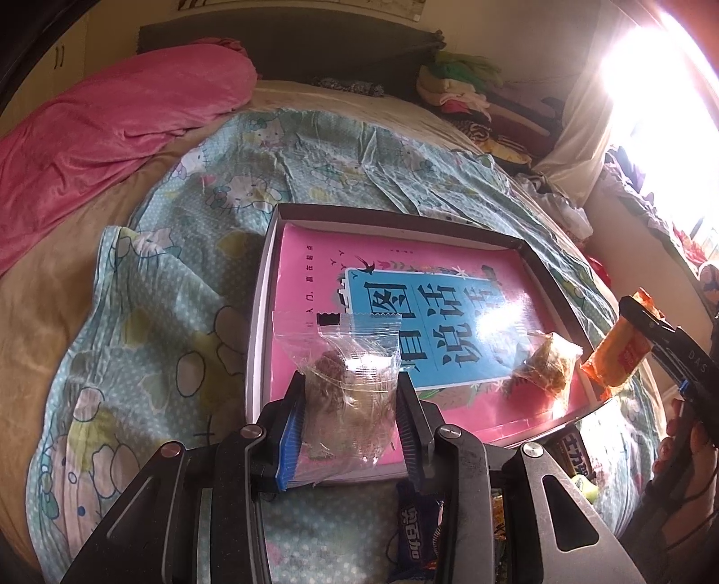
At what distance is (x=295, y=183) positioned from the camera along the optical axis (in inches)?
12.54

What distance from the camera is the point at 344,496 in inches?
4.88

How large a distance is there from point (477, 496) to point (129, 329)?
0.234 m

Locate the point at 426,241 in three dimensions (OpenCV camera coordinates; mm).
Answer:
(80, -74, 293)

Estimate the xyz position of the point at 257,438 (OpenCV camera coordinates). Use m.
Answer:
(-0.029, 0.039, 0.073)

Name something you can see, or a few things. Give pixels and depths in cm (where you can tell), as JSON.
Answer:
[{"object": "box", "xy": [264, 288], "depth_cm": 19.1}, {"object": "pink blanket", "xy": [112, 121]}, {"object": "pink book", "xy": [309, 288], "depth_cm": 21.9}]

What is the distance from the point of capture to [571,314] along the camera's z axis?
0.234m

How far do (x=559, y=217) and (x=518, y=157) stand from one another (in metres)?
0.513

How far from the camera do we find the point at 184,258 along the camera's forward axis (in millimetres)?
211

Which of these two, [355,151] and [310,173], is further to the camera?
[355,151]

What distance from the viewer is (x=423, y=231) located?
11.26 inches

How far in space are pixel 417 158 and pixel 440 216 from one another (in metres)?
0.202

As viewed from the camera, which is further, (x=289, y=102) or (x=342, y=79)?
(x=342, y=79)

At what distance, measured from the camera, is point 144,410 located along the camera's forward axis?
0.425 feet

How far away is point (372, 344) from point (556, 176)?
1842mm

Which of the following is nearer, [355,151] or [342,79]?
[355,151]

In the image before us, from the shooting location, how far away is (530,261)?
29.3 centimetres

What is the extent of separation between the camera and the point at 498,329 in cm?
23.2
